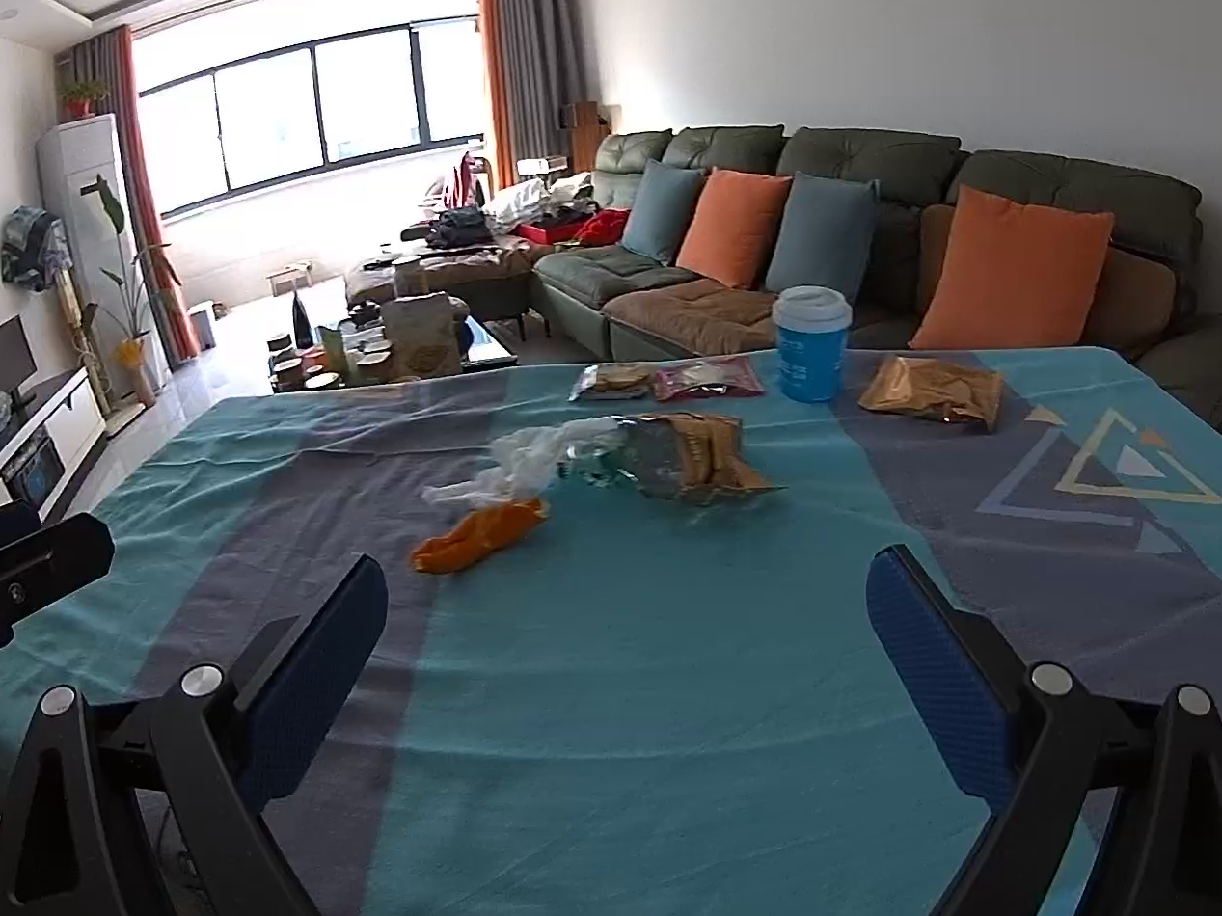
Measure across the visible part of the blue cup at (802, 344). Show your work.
True size ~ 5.4 cm
Endpoints: (775, 344), (846, 344)
Size in pixels = 846 - 775 = 71 px
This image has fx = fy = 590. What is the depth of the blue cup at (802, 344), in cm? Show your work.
Depth = focal length * true size / size in pixels = 590 * 5.4 / 71 = 44.9 cm
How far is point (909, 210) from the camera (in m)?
1.476
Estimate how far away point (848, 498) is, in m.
0.331
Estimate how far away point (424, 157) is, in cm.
488.0
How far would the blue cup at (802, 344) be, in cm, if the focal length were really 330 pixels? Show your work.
Depth = focal length * true size / size in pixels = 330 * 5.4 / 71 = 25.1 cm
